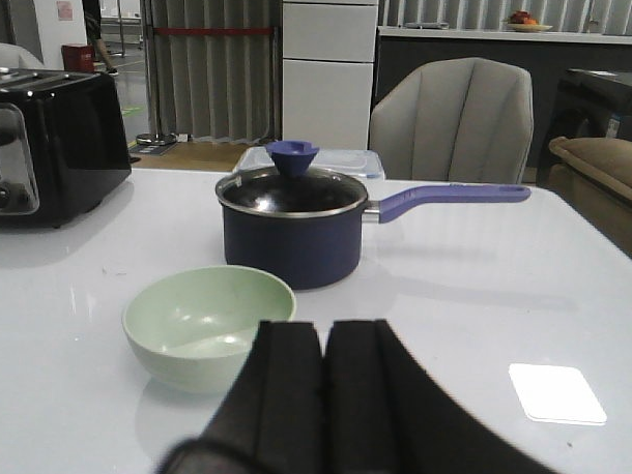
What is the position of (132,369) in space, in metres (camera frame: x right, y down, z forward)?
(-0.152, 0.110, 0.429)

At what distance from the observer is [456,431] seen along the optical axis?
0.078 metres

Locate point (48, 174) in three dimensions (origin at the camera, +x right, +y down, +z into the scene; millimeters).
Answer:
(-333, -78, 636)

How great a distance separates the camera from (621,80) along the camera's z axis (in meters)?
1.823

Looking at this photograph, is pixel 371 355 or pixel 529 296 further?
pixel 529 296

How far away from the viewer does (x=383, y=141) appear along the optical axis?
5.370ft

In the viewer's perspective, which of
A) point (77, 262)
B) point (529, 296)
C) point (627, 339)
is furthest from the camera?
point (77, 262)

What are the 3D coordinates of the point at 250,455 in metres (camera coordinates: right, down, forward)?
(-0.009, 0.031, 0.073)

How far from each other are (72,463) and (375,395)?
0.324 meters

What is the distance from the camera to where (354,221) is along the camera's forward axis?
553mm

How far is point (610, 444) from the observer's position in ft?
1.219

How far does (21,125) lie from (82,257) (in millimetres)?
173

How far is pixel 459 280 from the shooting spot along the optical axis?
0.588 meters

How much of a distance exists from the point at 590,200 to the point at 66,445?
4.954 feet

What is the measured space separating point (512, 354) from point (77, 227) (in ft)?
1.821

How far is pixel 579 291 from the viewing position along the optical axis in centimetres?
57.4

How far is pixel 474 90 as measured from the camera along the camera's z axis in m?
1.596

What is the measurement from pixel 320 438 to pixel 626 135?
1961 mm

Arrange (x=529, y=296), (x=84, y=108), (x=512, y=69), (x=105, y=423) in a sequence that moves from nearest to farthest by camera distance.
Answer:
(x=105, y=423)
(x=529, y=296)
(x=84, y=108)
(x=512, y=69)

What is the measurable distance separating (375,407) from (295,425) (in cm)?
1.6

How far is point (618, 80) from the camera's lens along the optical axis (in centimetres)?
182.3

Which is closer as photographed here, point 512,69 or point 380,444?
point 380,444

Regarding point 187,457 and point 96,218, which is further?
point 96,218
